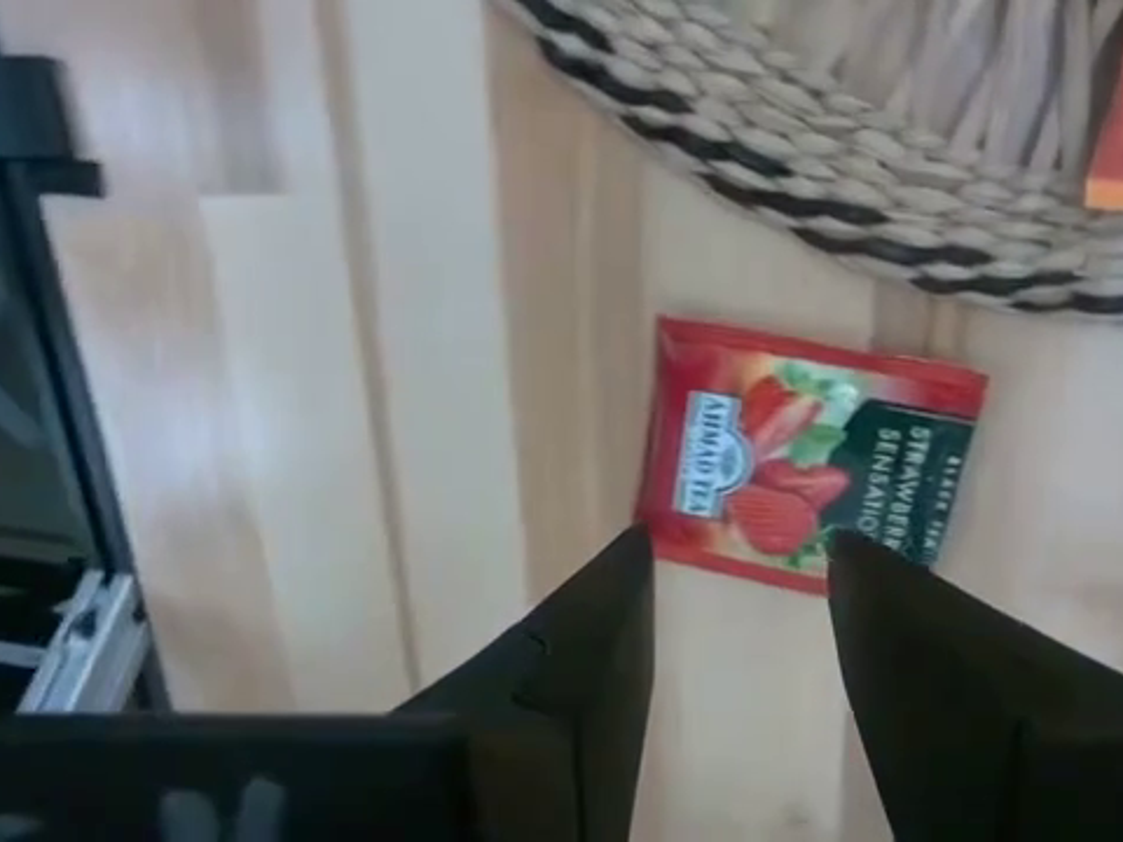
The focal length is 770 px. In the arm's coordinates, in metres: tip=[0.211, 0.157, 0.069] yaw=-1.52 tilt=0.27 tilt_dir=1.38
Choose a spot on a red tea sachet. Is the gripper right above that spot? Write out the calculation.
Red tea sachet: pixel (810, 457)
Going straight down, the gripper lands at: (798, 417)
Gap right in the image ~ 0.004 m
Gap up in the image ~ -0.009 m
Image right, in the arm's axes = (cos(yaw), sin(yaw)) = (cos(-1.52), sin(-1.52)) = (0.051, -0.999)
Image up, in the arm's axes = (-sin(yaw), cos(yaw)) = (0.999, 0.051)
Move = gap right * image right + gap up * image up = 0.004 * (0.051, -0.999) + (-0.009) * (0.999, 0.051) = (-0.009, -0.004) m
Target = tip + move = (0.211, 0.157) + (-0.009, -0.004) = (0.202, 0.153) m
Distance to move = sqrt((-0.009)**2 + (-0.004)**2) = 0.010 m
Lined up (within 0.02 m)? 0.010 < 0.02, so yes
